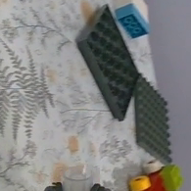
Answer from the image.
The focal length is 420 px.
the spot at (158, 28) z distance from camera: 86.5 centimetres
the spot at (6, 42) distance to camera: 41.3 centimetres
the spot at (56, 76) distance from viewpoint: 48.3 centimetres
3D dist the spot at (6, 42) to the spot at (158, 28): 50.5 centimetres
